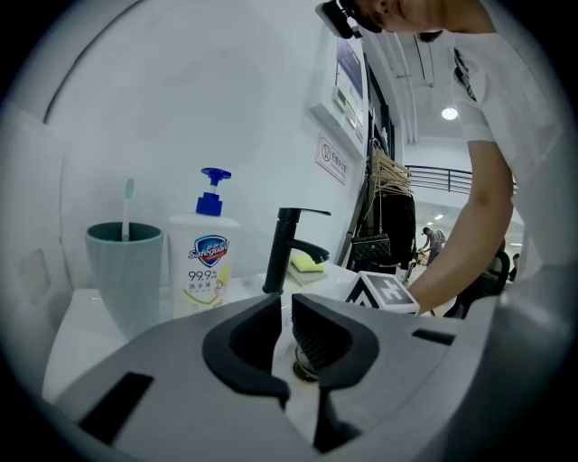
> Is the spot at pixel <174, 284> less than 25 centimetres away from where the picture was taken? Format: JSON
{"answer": true}
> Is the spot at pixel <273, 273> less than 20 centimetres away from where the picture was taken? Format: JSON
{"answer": false}
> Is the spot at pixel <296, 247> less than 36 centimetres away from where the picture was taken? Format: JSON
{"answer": true}
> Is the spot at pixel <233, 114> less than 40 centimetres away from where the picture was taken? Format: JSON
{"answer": true}
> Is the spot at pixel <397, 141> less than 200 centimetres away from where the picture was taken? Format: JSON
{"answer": false}
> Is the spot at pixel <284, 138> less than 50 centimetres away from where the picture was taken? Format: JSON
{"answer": true}
